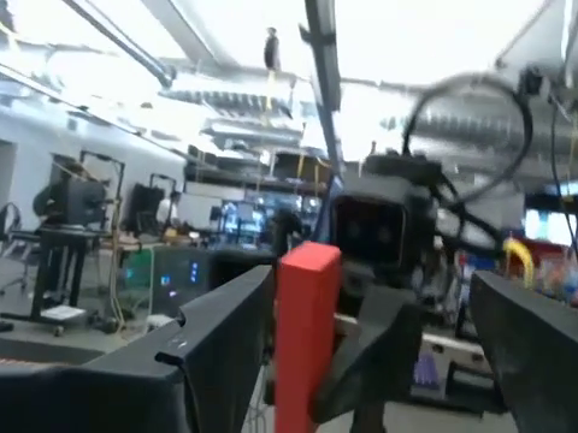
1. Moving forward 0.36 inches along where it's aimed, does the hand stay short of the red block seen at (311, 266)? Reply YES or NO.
YES
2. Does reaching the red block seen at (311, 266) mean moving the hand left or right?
left
